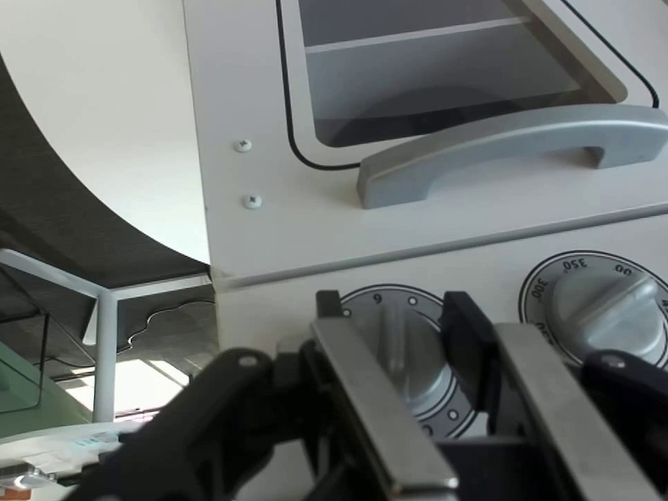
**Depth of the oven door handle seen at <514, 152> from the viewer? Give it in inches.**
approx. 7.8 in

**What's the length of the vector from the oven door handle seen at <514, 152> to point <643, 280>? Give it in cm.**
approx. 6.2 cm

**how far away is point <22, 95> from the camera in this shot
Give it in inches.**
approx. 19.5 in

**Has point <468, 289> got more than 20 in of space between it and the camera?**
no

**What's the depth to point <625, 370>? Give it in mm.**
approx. 110 mm

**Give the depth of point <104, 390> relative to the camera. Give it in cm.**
approx. 224.7 cm

